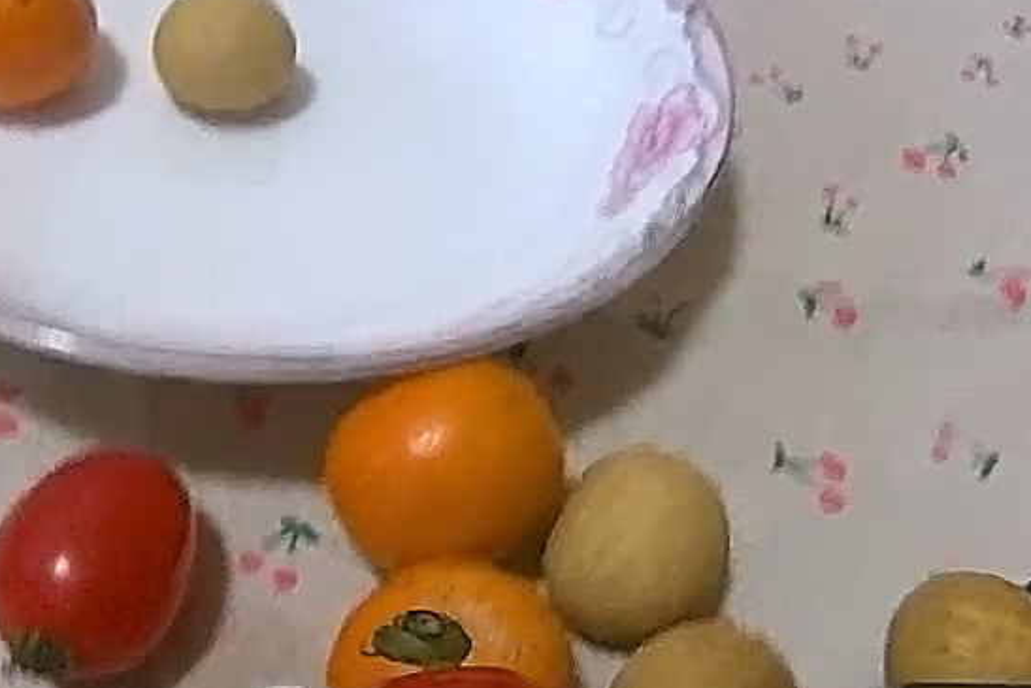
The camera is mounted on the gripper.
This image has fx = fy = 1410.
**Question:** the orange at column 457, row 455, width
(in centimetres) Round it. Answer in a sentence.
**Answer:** Side to side, the width of the orange at column 457, row 455 is about 4 cm.

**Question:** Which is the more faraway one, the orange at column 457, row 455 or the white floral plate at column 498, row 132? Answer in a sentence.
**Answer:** Out of the orange at column 457, row 455 and the white floral plate at column 498, row 132, the one further from the camera is the white floral plate.

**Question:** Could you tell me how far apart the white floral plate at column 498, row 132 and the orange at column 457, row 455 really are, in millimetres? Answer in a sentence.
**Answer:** In the real scene, the white floral plate at column 498, row 132 and the orange at column 457, row 455 are separated by 103 mm, point to point.

